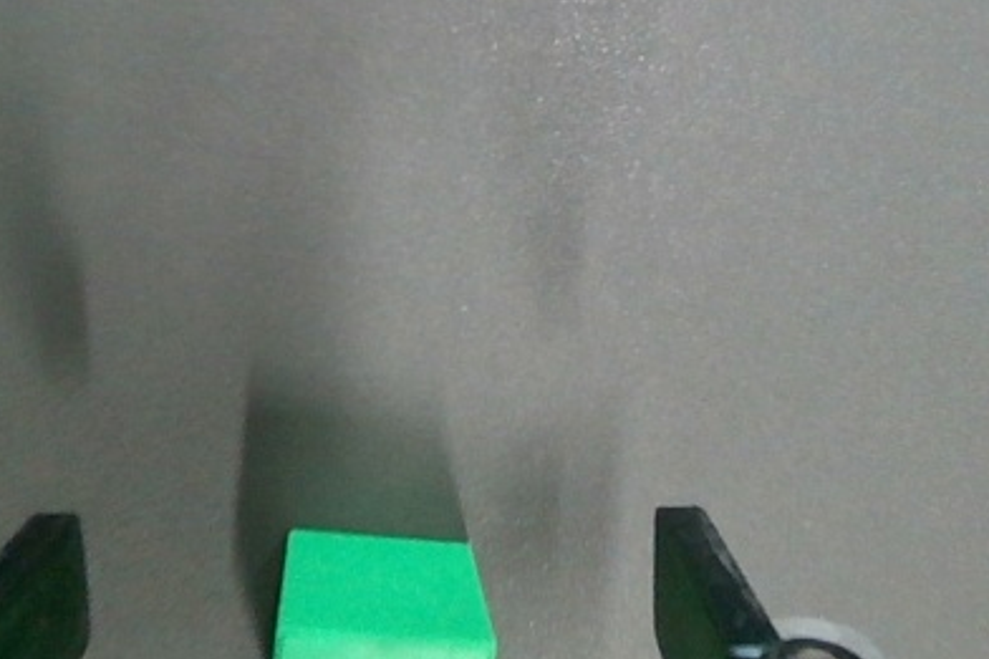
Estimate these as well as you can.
Question: how do i move the hand so it points straight at the green cube, left/right and up/down
Answer: 3 mm to the right / 4 mm down

Question: what depth is the green cube at
Answer: about 154 mm

